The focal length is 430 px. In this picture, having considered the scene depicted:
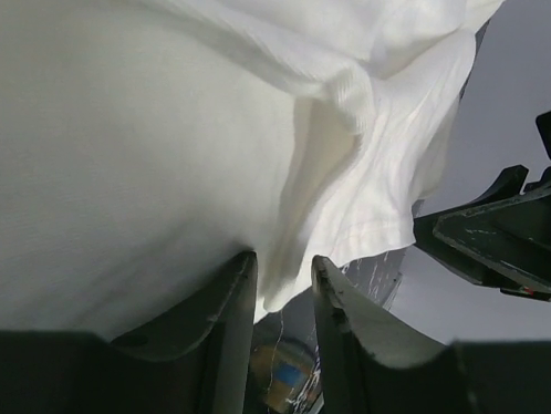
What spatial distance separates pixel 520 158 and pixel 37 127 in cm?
52.7

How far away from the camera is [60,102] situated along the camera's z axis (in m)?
0.064

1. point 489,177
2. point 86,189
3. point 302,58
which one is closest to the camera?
point 86,189

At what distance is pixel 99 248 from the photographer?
0.275ft

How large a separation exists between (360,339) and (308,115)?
82 mm

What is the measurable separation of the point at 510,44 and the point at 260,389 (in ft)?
1.374

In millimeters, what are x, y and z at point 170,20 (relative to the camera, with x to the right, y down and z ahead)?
(-18, -32, 75)

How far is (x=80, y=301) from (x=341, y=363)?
0.052 m

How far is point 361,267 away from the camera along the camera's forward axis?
13.72 inches

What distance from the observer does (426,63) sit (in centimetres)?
20.4

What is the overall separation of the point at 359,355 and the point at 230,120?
0.210ft

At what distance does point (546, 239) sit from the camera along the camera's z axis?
0.266 m

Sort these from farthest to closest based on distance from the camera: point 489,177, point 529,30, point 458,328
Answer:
point 458,328
point 489,177
point 529,30

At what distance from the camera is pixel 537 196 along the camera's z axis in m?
0.267

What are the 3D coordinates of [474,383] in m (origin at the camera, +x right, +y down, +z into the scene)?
(0.015, 0.013, 0.032)

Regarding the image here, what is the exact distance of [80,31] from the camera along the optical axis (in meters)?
0.063

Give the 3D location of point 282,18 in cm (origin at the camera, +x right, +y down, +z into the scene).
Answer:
(0.2, -4.6, 10.4)

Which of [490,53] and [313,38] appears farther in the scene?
[490,53]

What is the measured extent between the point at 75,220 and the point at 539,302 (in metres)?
0.622

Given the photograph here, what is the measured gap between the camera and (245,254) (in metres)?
0.139

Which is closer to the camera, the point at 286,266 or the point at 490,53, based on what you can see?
the point at 286,266

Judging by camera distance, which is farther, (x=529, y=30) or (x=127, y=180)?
(x=529, y=30)

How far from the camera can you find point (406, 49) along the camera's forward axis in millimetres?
196
